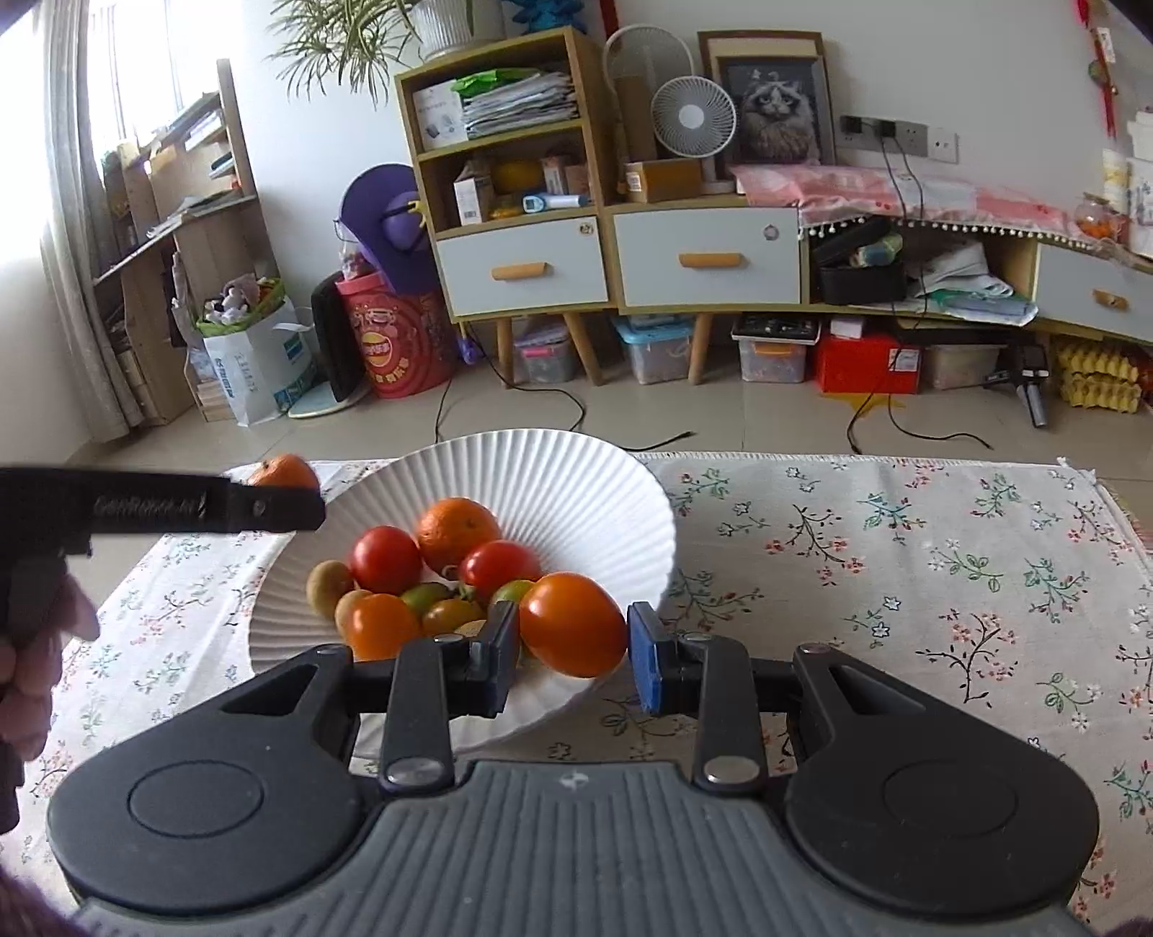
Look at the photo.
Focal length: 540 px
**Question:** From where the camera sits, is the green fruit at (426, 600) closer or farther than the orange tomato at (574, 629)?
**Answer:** farther

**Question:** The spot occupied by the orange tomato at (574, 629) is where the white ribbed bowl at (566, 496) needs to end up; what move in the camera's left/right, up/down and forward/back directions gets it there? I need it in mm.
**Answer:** right 3 mm, down 32 mm, back 148 mm

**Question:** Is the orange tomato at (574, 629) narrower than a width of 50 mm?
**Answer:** yes

